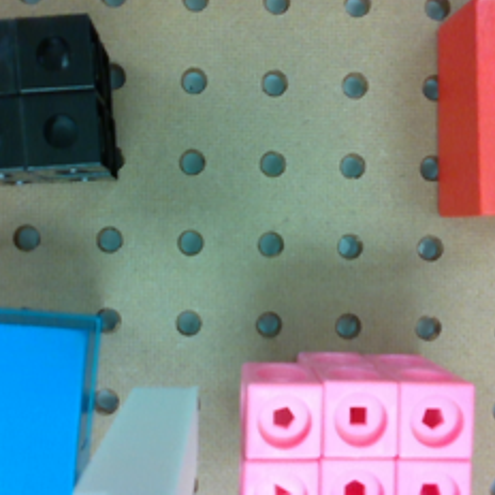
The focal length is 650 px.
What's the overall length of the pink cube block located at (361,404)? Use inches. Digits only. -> 1
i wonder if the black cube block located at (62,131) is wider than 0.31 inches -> yes
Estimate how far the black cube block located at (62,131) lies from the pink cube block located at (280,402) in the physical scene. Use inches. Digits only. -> 4
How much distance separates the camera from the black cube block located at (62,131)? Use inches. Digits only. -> 7
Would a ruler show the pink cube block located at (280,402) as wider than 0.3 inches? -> yes
